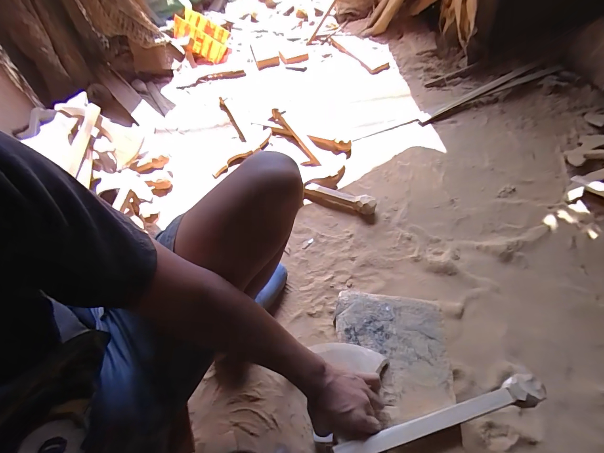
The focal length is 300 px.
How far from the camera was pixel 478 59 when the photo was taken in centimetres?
114.3

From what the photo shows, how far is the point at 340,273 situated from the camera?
813mm

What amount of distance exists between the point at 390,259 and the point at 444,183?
32.0cm

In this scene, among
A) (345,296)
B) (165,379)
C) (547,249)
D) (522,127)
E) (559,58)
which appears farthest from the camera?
(559,58)

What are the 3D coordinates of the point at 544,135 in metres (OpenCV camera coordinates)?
(0.847, -0.319, 1.051)

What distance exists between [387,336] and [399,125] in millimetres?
766

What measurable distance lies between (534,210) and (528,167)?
169mm

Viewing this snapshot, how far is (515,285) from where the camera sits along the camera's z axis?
780 millimetres

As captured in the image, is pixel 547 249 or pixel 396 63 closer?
pixel 547 249

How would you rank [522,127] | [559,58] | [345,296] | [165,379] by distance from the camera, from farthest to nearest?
[559,58] > [522,127] > [345,296] > [165,379]

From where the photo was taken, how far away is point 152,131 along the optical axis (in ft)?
3.569

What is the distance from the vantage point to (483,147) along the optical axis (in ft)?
3.289

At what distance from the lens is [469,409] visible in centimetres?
49.6

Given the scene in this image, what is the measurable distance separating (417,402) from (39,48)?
4.584 ft

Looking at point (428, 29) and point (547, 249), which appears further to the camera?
point (428, 29)

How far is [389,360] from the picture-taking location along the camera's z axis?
0.554m

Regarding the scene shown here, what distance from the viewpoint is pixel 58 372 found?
0.857ft

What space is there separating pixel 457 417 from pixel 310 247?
19.46 inches

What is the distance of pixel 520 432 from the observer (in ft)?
2.036

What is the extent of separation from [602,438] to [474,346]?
0.887 ft

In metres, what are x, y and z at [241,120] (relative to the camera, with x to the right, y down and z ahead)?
(-0.235, -0.413, 1.177)

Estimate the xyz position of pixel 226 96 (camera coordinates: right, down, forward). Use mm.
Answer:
(-297, -514, 1193)
